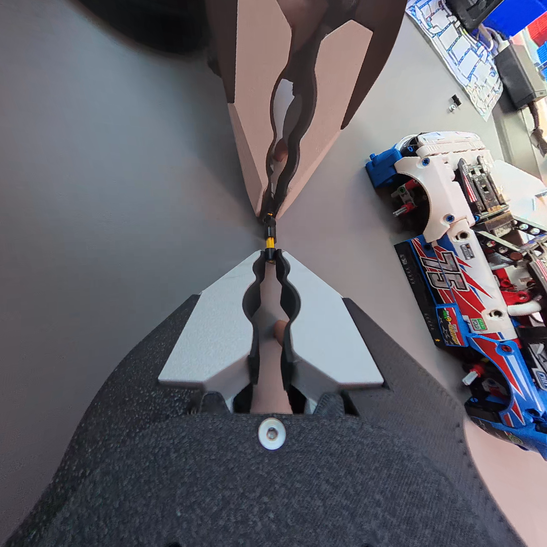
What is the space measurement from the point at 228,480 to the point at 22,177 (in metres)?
0.16

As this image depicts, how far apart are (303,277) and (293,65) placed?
0.13m

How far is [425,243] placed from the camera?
19.7 cm

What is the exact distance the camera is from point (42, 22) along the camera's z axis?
132 millimetres

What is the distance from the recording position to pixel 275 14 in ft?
0.32

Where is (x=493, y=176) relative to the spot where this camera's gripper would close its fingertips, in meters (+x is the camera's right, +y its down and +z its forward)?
(0.204, -0.076, 0.060)

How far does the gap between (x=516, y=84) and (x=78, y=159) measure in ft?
2.11

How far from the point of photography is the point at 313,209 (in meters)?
0.18

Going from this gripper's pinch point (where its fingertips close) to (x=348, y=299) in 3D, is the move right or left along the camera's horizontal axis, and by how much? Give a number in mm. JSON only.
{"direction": "right", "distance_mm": 31}

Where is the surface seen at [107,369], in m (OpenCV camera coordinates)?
(-0.081, 0.046, 0.111)

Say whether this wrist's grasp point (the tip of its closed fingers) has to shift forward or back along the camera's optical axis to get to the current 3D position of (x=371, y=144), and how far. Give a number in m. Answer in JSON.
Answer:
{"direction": "forward", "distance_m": 0.076}

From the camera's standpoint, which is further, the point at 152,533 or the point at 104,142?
the point at 104,142

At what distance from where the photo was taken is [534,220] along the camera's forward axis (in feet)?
1.07

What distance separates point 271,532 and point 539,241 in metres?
0.25

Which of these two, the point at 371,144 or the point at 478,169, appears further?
the point at 371,144

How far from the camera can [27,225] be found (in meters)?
0.11

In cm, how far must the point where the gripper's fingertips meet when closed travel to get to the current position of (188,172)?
7.5

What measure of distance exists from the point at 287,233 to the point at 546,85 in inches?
195.79

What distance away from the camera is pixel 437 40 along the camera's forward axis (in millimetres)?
329

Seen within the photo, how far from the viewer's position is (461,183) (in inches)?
7.38

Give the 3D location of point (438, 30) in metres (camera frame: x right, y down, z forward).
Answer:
(0.242, -0.357, 0.338)

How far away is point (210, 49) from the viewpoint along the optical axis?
17.6cm

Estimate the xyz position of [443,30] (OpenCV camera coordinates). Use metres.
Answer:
(0.258, -0.369, 0.348)

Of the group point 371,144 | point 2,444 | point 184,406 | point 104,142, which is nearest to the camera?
point 184,406

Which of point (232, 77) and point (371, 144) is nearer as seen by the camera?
point (232, 77)

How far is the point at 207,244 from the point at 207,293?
2.17 inches

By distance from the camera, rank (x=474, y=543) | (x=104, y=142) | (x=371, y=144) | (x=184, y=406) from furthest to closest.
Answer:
1. (x=371, y=144)
2. (x=104, y=142)
3. (x=184, y=406)
4. (x=474, y=543)
